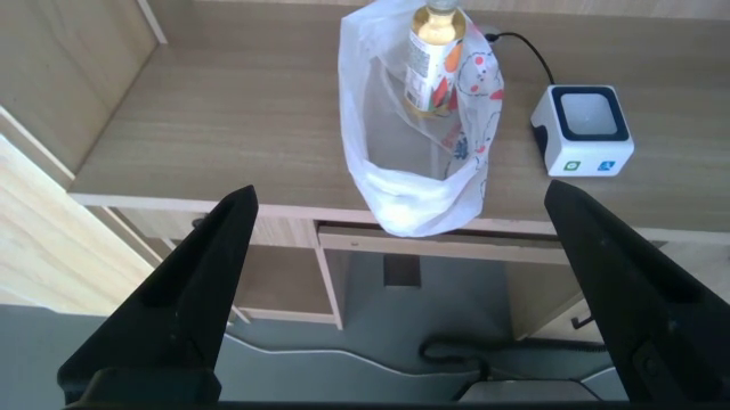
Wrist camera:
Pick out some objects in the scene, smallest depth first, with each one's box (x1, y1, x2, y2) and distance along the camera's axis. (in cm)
1. white plastic bag: [339, 0, 503, 237]; 37.8 cm
2. gold bottle: [405, 0, 465, 117]; 45.8 cm

